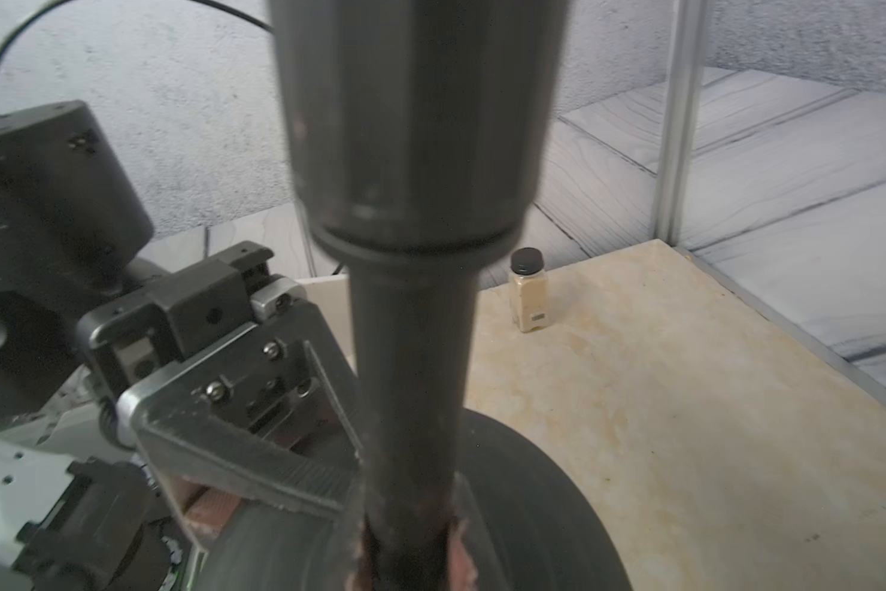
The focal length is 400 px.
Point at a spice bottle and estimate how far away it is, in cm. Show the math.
Pixel: (528, 270)
Opposite edges: (525, 247), (530, 330)
Size in the image = sqrt((530 - 525)^2 + (330 - 247)^2) = 83 px
True size ≈ 11.2 cm
Depth = focal length * true size / size in the image = 400 * 11.2 / 83 = 54.0 cm
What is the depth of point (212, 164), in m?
0.509
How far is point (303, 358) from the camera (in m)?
0.150
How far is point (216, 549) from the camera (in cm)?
10.9
